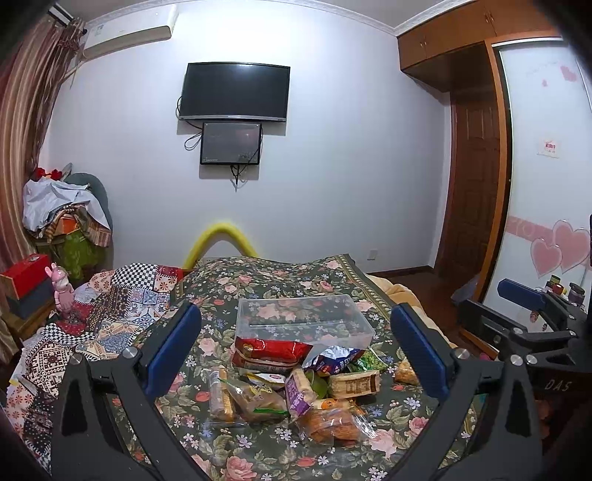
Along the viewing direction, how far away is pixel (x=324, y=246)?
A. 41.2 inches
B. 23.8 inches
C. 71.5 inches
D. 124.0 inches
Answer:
C. 71.5 inches
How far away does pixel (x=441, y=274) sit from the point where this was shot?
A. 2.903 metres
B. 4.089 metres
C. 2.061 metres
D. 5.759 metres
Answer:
C. 2.061 metres
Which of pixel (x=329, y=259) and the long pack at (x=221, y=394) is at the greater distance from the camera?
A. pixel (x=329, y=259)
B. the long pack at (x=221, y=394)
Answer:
A. pixel (x=329, y=259)
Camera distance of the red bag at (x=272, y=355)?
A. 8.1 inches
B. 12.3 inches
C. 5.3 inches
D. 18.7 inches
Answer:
B. 12.3 inches
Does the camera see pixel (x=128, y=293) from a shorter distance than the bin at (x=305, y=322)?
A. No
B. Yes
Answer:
A. No
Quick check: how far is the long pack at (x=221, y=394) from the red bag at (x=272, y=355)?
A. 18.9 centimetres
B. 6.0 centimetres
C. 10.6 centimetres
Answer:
C. 10.6 centimetres
